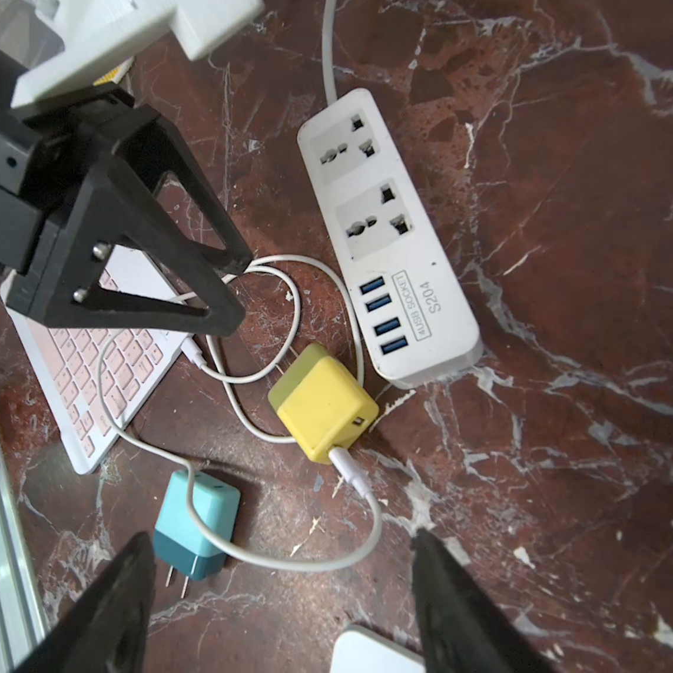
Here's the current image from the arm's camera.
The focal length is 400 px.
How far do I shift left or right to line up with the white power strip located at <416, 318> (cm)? right by 6.3cm
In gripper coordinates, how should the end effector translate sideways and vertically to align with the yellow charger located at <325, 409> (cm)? right by 2.1cm / down by 3.6cm
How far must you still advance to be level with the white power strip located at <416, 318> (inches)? 4.1in
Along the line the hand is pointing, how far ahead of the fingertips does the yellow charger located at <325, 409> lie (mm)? 96mm
